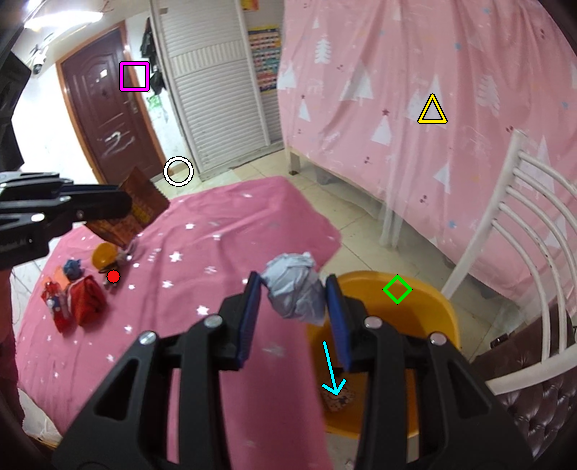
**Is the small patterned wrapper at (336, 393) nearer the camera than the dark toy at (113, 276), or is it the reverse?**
The dark toy

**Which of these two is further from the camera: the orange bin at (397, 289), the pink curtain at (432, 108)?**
The pink curtain

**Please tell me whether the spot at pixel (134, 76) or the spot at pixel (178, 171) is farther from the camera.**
The spot at pixel (178, 171)

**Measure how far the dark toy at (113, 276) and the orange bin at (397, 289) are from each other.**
~38.3 centimetres

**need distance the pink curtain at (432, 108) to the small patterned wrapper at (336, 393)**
~96.1 centimetres

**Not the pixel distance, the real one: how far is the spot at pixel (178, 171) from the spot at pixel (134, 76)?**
~127.1 centimetres

